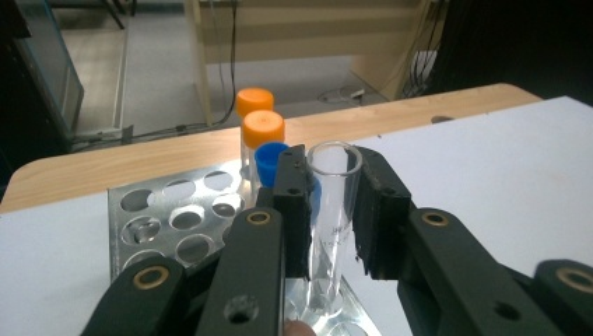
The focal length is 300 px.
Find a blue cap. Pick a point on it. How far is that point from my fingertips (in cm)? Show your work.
Where the fingertips would meet: pixel (323, 173), depth: about 11.2 cm
Blue cap: pixel (270, 150), depth: about 12.3 cm
Forward = object depth - fingertip depth = 12.3 - 11.2 = 1.1 cm
Right of the fingertips: about -2.0 cm
Down from the fingertips: about -0.9 cm
Total distance = sqrt(forward^2 + right^2 + down^2) = sqrt(1.1^2 + (-2.0)^2 + (-0.9)^2) = 2.5 cm
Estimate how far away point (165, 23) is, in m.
3.035
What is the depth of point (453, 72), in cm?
135.9
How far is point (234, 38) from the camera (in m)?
1.361
